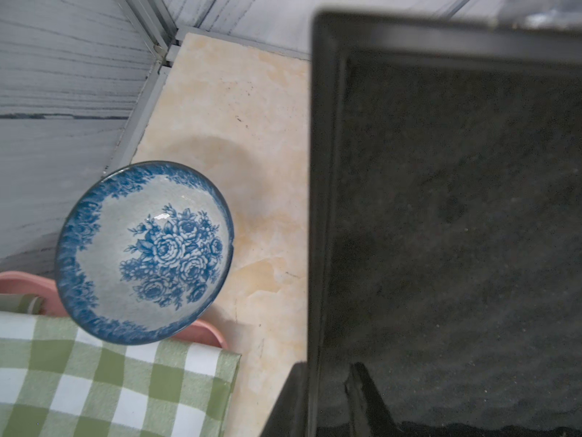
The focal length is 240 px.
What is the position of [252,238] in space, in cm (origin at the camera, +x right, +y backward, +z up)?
(-3.5, -23.4, -1.8)

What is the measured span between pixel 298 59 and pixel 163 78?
16.4cm

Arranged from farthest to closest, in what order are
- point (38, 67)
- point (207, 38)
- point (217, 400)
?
point (207, 38)
point (38, 67)
point (217, 400)

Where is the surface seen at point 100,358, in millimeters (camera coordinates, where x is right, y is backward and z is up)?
(-150, -210, -105)

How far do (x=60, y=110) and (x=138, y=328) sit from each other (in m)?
0.22

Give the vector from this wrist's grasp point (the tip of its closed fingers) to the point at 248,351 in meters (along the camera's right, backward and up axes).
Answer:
(-0.045, -0.113, -0.051)

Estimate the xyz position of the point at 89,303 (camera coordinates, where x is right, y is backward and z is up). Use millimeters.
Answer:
(-139, -185, -55)

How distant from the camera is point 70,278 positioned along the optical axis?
0.610 feet

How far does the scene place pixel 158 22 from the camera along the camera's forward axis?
310mm

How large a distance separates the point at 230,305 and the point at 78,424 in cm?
13.3

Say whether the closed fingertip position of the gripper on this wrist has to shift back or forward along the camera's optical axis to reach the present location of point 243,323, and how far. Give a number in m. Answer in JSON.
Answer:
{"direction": "forward", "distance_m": 0.120}

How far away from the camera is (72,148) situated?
28.1 centimetres

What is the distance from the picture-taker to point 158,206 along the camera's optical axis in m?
0.22

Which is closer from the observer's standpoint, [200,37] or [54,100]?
[54,100]

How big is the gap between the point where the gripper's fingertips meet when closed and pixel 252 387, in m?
0.13

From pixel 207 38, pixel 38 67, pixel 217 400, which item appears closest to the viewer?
pixel 217 400

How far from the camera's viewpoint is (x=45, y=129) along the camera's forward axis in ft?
0.85

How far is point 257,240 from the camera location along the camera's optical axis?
0.23 meters

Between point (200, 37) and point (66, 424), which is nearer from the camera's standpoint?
point (66, 424)

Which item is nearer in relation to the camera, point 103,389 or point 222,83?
point 103,389

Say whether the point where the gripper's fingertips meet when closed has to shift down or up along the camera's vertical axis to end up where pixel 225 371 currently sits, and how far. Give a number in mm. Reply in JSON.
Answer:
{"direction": "down", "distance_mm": 57}

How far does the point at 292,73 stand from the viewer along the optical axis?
11.13 inches

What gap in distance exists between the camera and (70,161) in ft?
0.93

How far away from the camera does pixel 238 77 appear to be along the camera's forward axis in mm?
284

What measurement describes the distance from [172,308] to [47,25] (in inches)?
9.95

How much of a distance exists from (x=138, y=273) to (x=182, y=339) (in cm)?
6.3

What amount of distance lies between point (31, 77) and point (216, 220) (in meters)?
0.20
